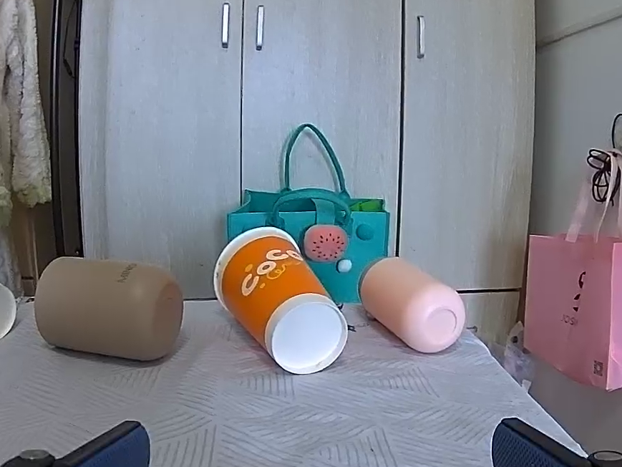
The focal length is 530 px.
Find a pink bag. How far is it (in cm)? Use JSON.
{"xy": [580, 324], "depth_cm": 91.3}
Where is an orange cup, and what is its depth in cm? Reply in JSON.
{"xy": [262, 278], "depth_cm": 41.3}
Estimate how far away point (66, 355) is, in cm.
39.6
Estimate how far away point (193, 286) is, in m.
1.155
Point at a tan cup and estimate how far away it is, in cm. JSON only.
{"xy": [103, 307], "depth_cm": 36.9}
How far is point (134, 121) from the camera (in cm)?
103.1
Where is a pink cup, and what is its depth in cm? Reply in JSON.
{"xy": [405, 298], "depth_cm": 43.3}
